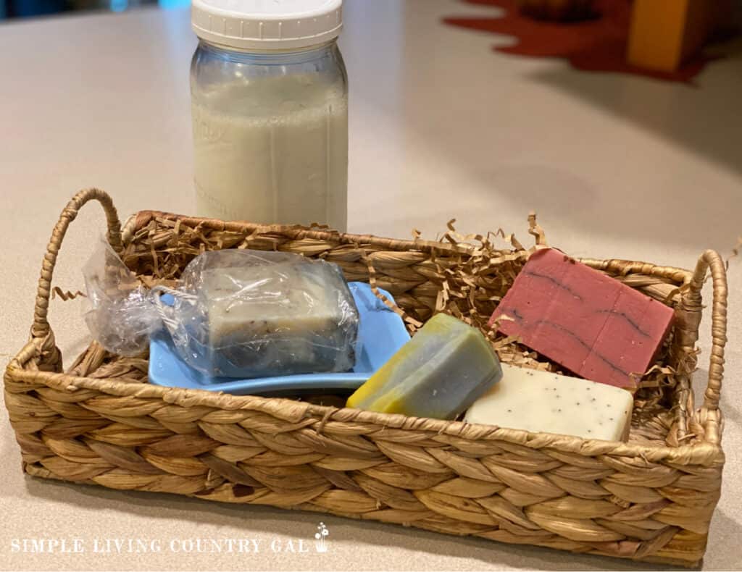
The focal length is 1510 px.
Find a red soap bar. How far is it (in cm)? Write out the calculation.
Pixel: (583, 318)
Opposite edges: (511, 287), (656, 351)
Size in the image = √((656 − 511)² + (351 − 287)²) = 158 px
Physical size ≈ 8.8 cm
Distance = focal length × physical size ÷ size in the image = 1510 × 8.8 ÷ 158 = 84.1 cm
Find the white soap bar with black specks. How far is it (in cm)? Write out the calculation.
Pixel: (555, 405)
Opposite edges: (477, 399), (630, 413)
Size in the image = √((630 − 477)² + (413 − 399)²) = 154 px
Physical size ≈ 7.7 cm
Distance = focal length × physical size ÷ size in the image = 1510 × 7.7 ÷ 154 = 75.5 cm
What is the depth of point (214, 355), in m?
0.789
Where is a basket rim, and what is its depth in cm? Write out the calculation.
Pixel: (369, 418)
Opposite edges: (6, 371), (722, 459)
Size in the image = √((722 − 6)² + (459 − 371)²) = 721 px
Physical size ≈ 34.3 cm
Distance = focal length × physical size ÷ size in the image = 1510 × 34.3 ÷ 721 = 71.8 cm
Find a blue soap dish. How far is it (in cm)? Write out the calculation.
Pixel: (367, 358)
Opposite edges: (149, 380), (407, 337)
Size in the image = √((407 − 149)² + (380 − 337)²) = 262 px
Physical size ≈ 14.1 cm
Distance = focal length × physical size ÷ size in the image = 1510 × 14.1 ÷ 262 = 81.3 cm
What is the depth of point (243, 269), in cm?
81.6
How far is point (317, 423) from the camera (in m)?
0.720
